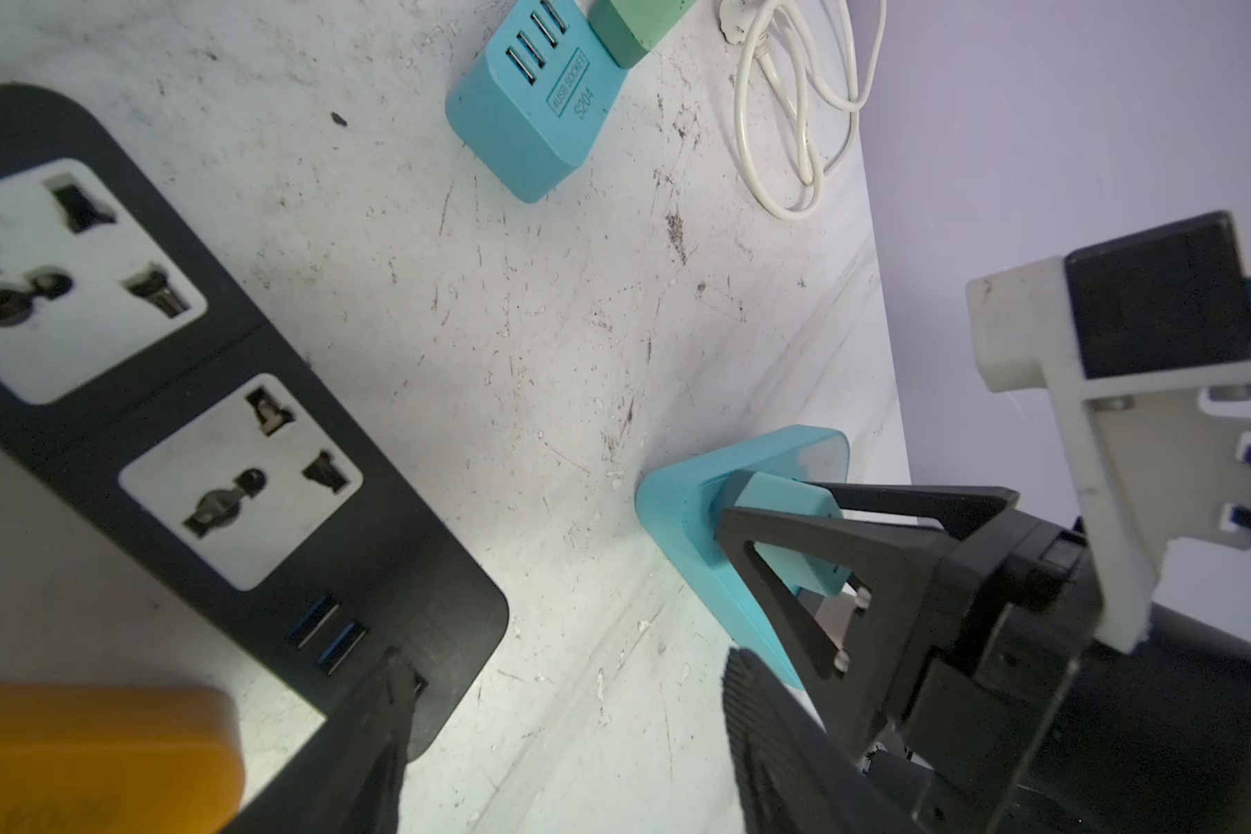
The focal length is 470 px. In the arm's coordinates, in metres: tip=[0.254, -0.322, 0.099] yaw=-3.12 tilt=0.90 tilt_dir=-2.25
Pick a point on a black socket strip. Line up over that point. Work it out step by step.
Black socket strip: at (210, 463)
Spot straight below the gripper: (457, 629)
Offset right in the picture ≈ -0.060 m
Offset up in the picture ≈ 0.041 m
Picture right, in the arm's axes = (cos(yaw), sin(yaw)) = (cos(-3.12), sin(-3.12)) = (-1.000, -0.022)
Picture up, in the arm's axes = (-sin(yaw), cos(yaw)) = (0.022, -1.000)
Move = offset right × picture right + offset up × picture up = -0.060 × (-1.000, -0.022) + 0.041 × (0.022, -1.000) = (0.061, -0.040) m
Goal = tip + move = (0.254, -0.322) + (0.061, -0.040) = (0.315, -0.362) m
Distance to move = √(0.061² + (-0.040)²) = 0.073 m
Lined up to begin with (within 0.02 m)? 0.073 ≥ 0.02, so no
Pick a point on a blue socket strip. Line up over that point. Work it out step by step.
Blue socket strip: at (679, 520)
Spot straight below the gripper: (457, 629)
Offset right in the picture ≈ 0.103 m
Offset up in the picture ≈ 0.025 m
Picture right, in the arm's axes = (cos(yaw), sin(yaw)) = (cos(-3.12), sin(-3.12)) = (-1.000, -0.022)
Picture up, in the arm's axes = (-sin(yaw), cos(yaw)) = (0.022, -1.000)
Move = offset right × picture right + offset up × picture up = 0.103 × (-1.000, -0.022) + 0.025 × (0.022, -1.000) = (-0.102, -0.027) m
Goal = tip + move = (0.254, -0.322) + (-0.102, -0.027) = (0.152, -0.349) m
Distance to move = √((-0.102)² + (-0.027)²) = 0.106 m
Lined up to begin with (within 0.02 m)? 0.106 ≥ 0.02, so no
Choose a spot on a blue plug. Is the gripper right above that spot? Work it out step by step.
Blue plug: at (780, 494)
Spot straight below the gripper: (457, 629)
Offset right in the picture ≈ 0.126 m
Offset up in the picture ≈ 0.034 m
Picture right, in the arm's axes = (cos(yaw), sin(yaw)) = (cos(-3.12), sin(-3.12)) = (-1.000, -0.022)
Picture up, in the arm's axes = (-sin(yaw), cos(yaw)) = (0.022, -1.000)
Move = offset right × picture right + offset up × picture up = 0.126 × (-1.000, -0.022) + 0.034 × (0.022, -1.000) = (-0.125, -0.037) m
Goal = tip + move = (0.254, -0.322) + (-0.125, -0.037) = (0.129, -0.359) m
Distance to move = √((-0.125)² + (-0.037)²) = 0.130 m
Lined up (within 0.02 m)? 0.130 ≥ 0.02, so no
